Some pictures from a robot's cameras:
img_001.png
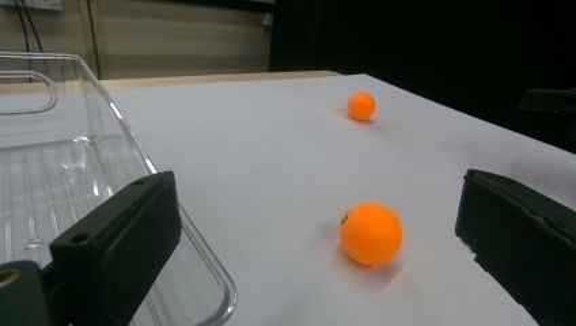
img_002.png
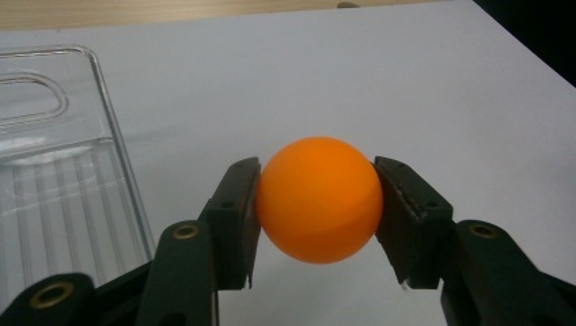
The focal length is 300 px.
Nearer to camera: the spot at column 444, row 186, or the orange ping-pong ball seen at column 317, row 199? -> the orange ping-pong ball seen at column 317, row 199
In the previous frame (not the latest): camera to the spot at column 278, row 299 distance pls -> roughly 0.164 m
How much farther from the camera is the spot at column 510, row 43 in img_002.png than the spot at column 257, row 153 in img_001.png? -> 0.160 m
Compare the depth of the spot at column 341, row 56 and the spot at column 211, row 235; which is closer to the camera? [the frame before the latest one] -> the spot at column 211, row 235
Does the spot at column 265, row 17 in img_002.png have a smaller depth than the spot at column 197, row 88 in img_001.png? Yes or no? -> yes
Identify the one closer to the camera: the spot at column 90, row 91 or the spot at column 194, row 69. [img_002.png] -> the spot at column 90, row 91
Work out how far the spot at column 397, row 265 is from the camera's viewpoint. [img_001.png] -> roughly 0.202 m
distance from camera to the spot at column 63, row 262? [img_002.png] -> roughly 0.158 m
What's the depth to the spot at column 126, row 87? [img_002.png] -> roughly 0.225 m
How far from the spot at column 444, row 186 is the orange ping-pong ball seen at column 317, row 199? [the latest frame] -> roughly 0.228 m
